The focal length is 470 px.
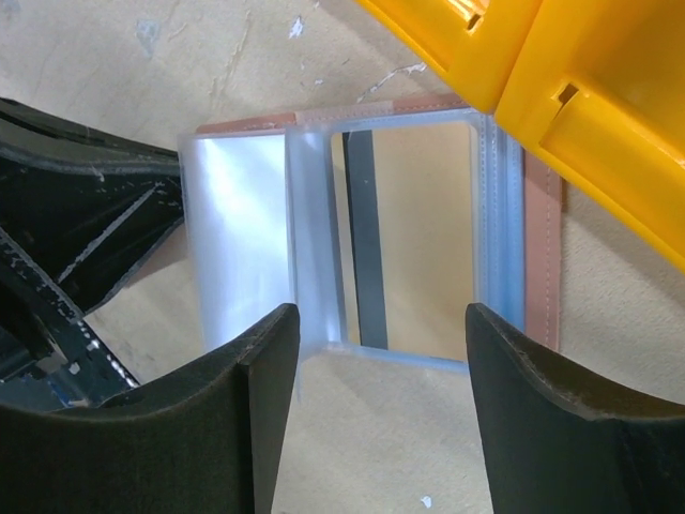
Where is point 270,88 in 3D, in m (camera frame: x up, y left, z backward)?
(0.071, 0.030, -0.200)

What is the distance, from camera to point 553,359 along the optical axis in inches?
3.62

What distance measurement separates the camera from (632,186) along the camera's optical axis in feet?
0.352

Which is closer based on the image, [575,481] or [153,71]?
[575,481]

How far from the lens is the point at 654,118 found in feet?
0.431

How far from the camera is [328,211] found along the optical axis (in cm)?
18.7

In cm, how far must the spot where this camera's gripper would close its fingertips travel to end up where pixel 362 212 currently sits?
4.7

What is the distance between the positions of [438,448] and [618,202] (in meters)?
0.131

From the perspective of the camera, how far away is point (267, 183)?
19.3 cm

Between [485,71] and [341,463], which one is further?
[341,463]

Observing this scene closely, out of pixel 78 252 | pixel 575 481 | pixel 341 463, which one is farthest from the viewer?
pixel 341 463

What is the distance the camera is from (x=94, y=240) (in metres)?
0.177

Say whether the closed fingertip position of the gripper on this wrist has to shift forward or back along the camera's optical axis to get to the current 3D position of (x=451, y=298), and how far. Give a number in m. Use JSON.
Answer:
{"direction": "forward", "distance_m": 0.022}

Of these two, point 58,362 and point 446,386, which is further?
point 446,386

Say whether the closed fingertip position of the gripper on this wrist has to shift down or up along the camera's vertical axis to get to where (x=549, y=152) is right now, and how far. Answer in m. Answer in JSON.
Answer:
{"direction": "up", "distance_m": 0.046}

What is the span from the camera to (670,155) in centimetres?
9.8

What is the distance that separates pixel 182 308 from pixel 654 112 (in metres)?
0.232

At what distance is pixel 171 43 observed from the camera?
22.2 centimetres

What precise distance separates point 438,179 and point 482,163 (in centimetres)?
1.7

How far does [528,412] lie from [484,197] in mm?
95

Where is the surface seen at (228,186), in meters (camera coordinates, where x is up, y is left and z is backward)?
(0.029, 0.046, -0.196)

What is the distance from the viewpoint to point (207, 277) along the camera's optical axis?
0.669ft

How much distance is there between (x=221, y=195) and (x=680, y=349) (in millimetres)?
179

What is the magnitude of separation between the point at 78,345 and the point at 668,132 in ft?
1.100

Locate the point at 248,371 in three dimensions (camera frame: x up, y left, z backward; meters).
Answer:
(-0.023, 0.018, -0.094)

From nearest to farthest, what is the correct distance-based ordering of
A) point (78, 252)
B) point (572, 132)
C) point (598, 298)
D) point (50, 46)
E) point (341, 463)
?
1. point (572, 132)
2. point (598, 298)
3. point (78, 252)
4. point (341, 463)
5. point (50, 46)

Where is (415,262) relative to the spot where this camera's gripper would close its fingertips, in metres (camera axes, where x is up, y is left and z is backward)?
(0.015, -0.015, -0.027)
